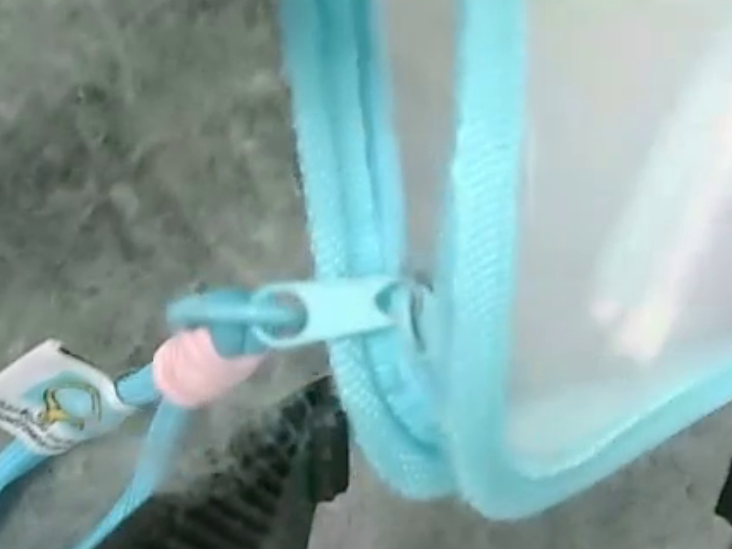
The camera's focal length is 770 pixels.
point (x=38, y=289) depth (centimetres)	19.3
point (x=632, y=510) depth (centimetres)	23.0
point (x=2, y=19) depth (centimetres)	19.4
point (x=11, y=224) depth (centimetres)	19.2
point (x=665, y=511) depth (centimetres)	23.3
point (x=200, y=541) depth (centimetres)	9.4
